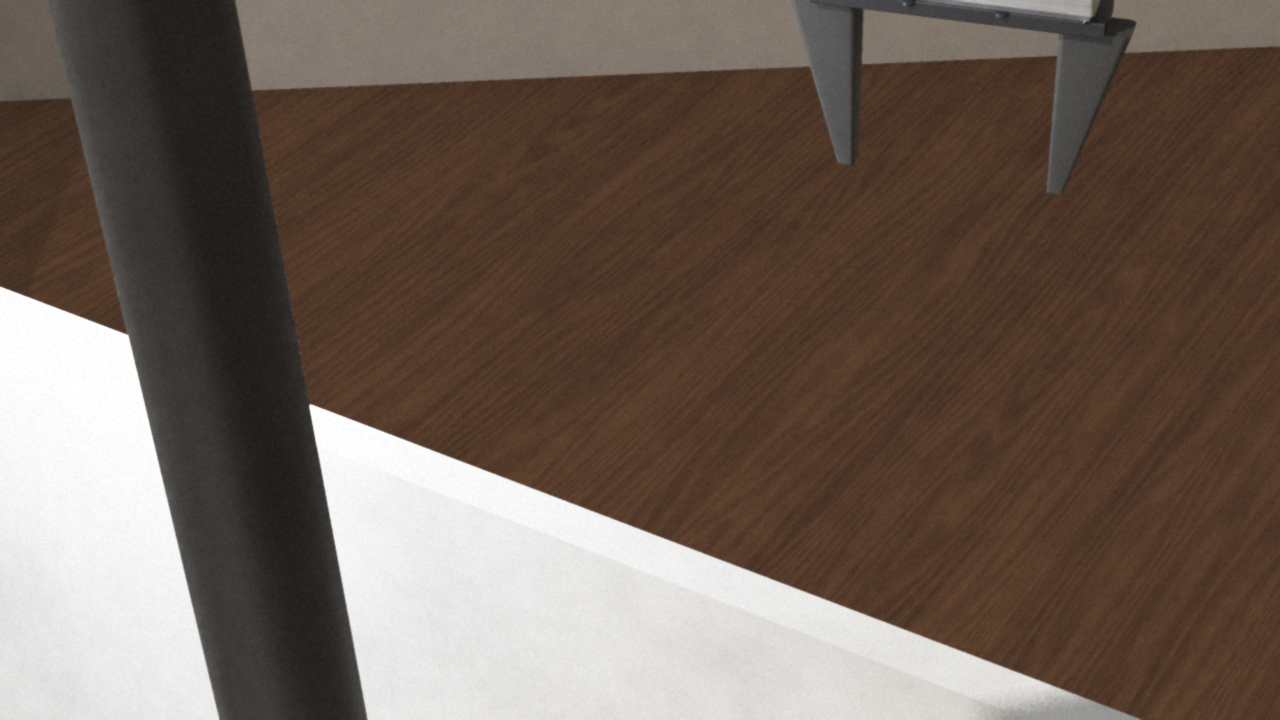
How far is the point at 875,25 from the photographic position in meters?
3.861

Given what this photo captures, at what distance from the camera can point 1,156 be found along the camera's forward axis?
3571 millimetres

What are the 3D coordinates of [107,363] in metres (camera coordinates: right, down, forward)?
(-0.202, 0.001, 1.016)

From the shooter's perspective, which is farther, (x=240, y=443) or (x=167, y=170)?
(x=240, y=443)

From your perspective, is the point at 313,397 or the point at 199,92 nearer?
the point at 199,92

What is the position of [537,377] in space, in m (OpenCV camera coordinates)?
(-0.121, 0.021, 3.167)

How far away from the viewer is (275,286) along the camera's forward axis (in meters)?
0.639

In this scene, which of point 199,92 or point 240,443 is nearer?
point 199,92

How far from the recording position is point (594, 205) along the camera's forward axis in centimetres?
351.6

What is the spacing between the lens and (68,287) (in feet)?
10.823

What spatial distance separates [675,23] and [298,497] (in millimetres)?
3175

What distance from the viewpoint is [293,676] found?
711 mm

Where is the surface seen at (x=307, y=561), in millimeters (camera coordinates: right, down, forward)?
(-86, 52, 691)

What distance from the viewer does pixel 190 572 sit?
0.695m

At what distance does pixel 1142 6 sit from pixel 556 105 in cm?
88.4

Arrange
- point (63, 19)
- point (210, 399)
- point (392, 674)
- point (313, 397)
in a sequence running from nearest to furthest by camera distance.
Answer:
point (63, 19)
point (210, 399)
point (392, 674)
point (313, 397)

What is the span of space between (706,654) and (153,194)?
371 millimetres

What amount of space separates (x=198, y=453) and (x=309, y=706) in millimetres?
97

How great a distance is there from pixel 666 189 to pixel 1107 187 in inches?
23.50

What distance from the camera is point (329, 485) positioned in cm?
98.2

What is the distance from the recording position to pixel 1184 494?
3013 millimetres

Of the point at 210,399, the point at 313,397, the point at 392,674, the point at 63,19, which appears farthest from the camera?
the point at 313,397

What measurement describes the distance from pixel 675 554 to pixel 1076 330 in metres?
2.430
